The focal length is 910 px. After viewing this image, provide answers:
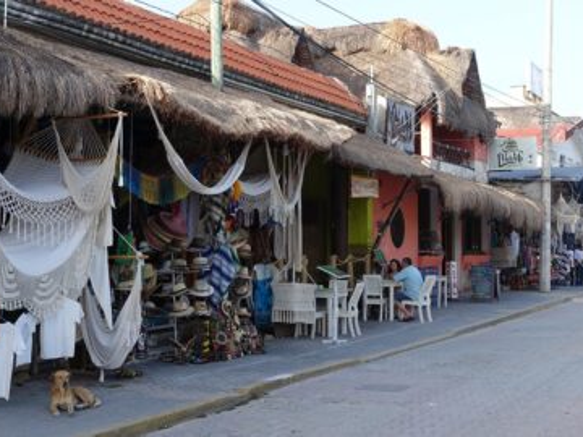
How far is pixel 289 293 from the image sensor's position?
14810mm

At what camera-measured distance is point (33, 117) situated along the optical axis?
9.24 metres

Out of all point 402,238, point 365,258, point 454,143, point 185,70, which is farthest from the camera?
point 454,143

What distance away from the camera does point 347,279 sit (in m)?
16.2

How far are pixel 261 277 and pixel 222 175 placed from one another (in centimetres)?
238

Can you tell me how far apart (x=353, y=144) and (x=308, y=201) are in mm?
3442

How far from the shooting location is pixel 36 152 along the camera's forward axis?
974cm

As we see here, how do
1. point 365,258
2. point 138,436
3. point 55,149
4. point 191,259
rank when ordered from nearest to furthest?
point 138,436 < point 55,149 < point 191,259 < point 365,258

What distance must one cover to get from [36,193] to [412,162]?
1132 cm

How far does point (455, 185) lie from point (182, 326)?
10.3m

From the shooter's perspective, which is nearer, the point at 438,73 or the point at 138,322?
the point at 138,322

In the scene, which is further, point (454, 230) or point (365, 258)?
point (454, 230)

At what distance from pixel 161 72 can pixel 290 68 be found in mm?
7326

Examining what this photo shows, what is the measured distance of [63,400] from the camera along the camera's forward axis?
854cm

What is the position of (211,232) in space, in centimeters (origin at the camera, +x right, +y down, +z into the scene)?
(-114, 20, 1297)

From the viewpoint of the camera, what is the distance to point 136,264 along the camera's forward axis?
10809 millimetres

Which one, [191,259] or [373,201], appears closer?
[191,259]

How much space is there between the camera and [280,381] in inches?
432

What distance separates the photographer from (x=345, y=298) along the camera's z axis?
15.9m

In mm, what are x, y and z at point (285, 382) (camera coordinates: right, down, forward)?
(-69, 1984, 11058)

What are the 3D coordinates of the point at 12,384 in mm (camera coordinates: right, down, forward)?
(-3046, 1813, 9814)

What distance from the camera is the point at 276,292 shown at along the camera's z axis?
1487 centimetres

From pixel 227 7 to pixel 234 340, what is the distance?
13.7 m
